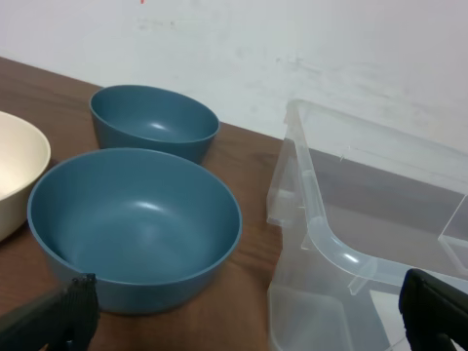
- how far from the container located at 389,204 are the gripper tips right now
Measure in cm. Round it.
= 42
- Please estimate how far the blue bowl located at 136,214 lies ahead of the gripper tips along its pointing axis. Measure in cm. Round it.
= 21
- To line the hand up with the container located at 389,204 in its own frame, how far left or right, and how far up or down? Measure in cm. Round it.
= right: 21 / down: 17
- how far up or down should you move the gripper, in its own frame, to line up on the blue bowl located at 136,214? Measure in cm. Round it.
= down: 11
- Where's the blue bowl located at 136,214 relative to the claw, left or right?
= left
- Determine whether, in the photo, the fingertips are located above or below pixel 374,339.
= above
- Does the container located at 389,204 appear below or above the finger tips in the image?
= above
